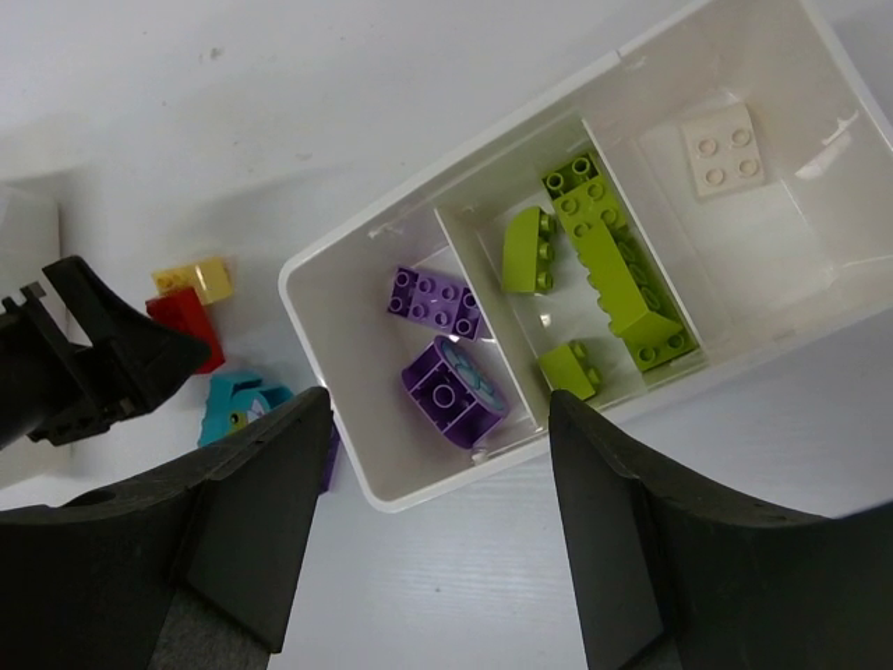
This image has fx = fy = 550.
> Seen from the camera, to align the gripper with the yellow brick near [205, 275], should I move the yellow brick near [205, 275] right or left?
Right.
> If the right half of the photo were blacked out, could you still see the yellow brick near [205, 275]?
Yes.
